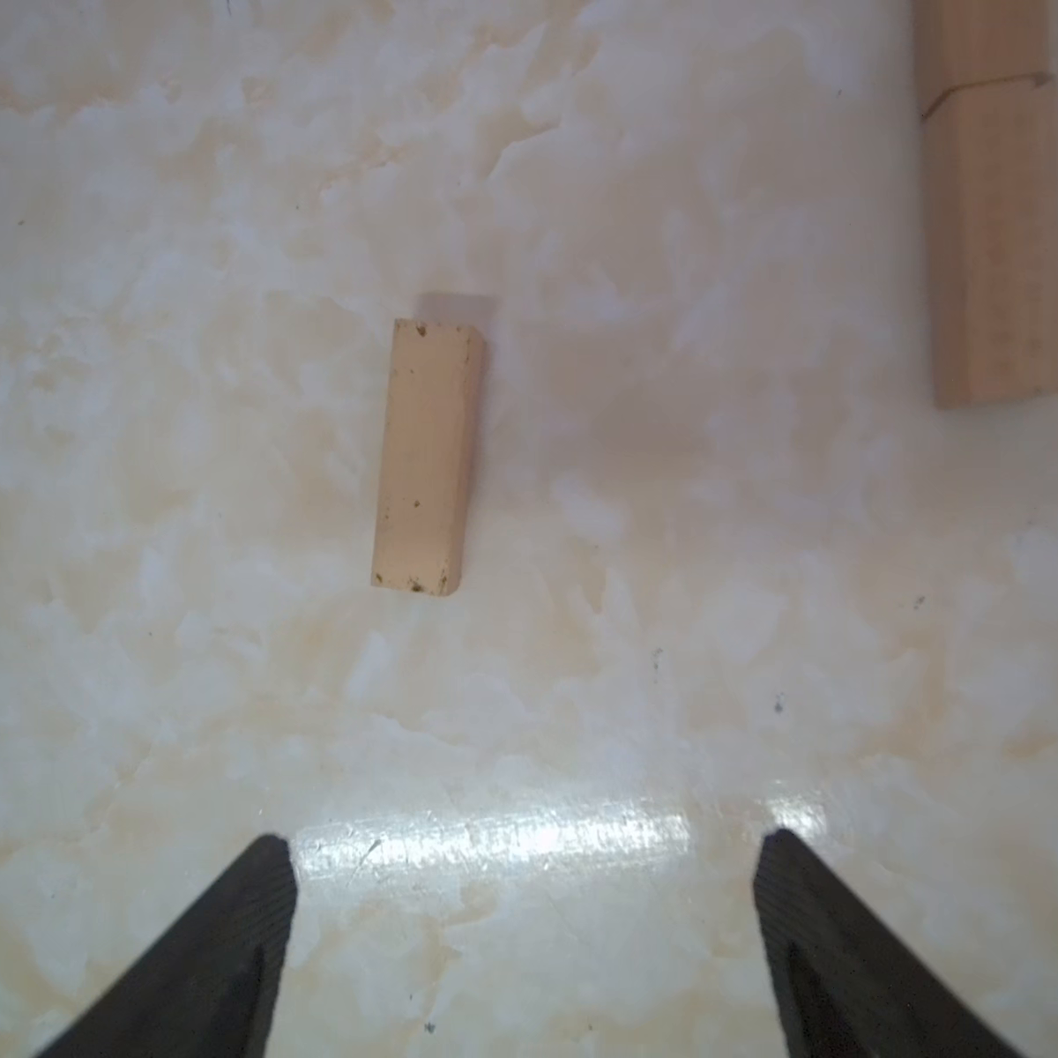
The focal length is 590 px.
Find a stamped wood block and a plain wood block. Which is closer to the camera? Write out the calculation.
Stamped wood block: at (982, 41), depth ≈ 15.2 cm
Plain wood block: at (435, 354), depth ≈ 17.5 cm
Comparison: 15.2 < 17.5
Answer: stamped wood block
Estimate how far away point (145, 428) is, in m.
0.204
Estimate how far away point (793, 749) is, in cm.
18.2
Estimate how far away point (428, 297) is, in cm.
18.9
